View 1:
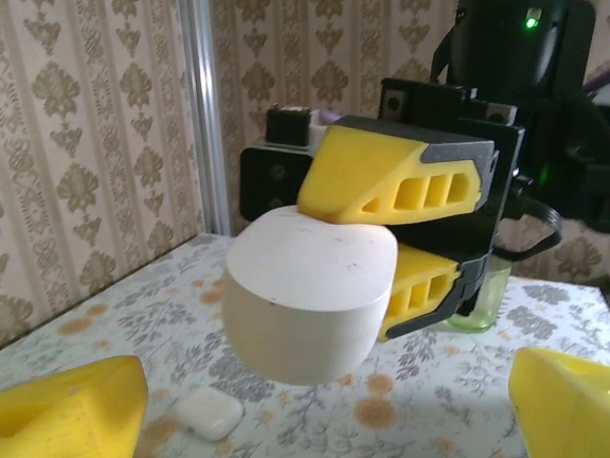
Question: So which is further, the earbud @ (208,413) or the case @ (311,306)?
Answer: the earbud

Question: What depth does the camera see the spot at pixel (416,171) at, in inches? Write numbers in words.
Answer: five inches

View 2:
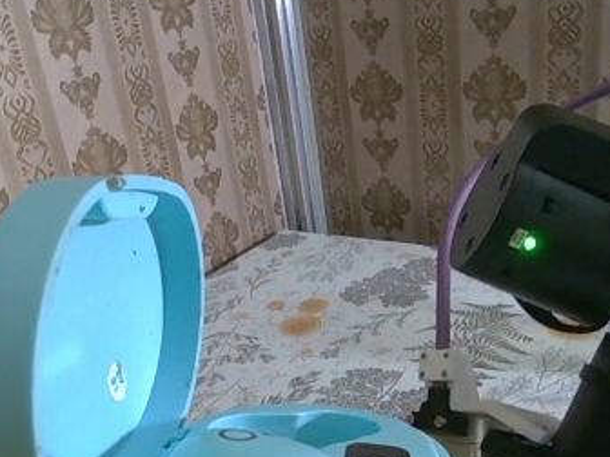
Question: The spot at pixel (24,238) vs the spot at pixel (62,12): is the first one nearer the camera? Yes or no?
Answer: yes

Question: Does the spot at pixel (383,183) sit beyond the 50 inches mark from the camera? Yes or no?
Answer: no

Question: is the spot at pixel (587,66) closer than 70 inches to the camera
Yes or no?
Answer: yes

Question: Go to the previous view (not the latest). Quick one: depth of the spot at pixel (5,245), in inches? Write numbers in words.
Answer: twenty inches

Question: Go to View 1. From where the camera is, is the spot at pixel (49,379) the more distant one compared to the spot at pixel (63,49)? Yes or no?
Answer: no

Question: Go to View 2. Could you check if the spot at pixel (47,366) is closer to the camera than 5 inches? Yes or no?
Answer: yes

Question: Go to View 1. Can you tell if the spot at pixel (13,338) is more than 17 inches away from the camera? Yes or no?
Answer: yes

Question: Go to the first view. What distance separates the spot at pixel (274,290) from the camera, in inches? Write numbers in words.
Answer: three inches

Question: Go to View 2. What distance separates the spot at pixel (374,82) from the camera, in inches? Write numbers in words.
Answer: thirty-three inches

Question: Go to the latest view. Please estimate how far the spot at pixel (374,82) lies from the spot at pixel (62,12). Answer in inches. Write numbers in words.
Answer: fourteen inches

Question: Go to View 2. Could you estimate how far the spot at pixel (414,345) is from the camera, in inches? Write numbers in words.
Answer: twenty-four inches

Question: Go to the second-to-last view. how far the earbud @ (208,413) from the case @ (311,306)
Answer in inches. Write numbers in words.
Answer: fourteen inches

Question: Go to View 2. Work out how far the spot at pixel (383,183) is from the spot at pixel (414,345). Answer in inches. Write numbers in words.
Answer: thirteen inches

